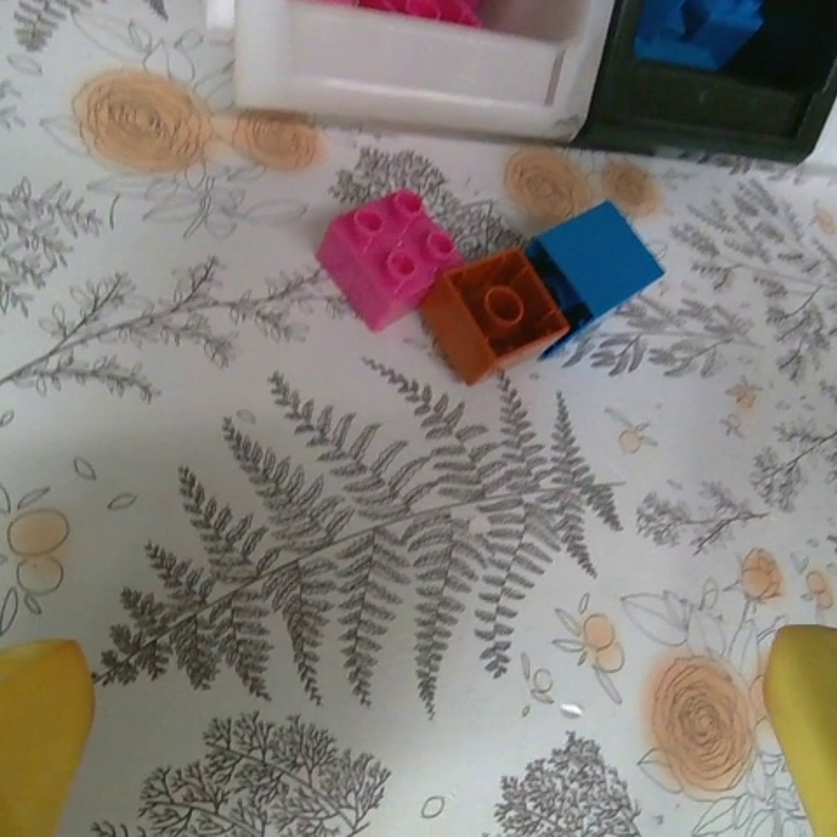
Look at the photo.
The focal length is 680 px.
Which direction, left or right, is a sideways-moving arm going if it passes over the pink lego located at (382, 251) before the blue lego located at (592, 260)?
Right.
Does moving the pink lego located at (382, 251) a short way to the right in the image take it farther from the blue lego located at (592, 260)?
No.
